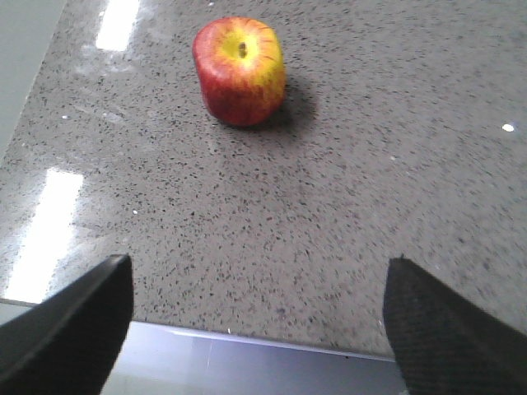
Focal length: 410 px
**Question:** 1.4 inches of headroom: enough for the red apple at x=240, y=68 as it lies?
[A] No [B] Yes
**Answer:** [A]

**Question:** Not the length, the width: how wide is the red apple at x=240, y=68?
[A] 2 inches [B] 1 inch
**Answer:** [A]

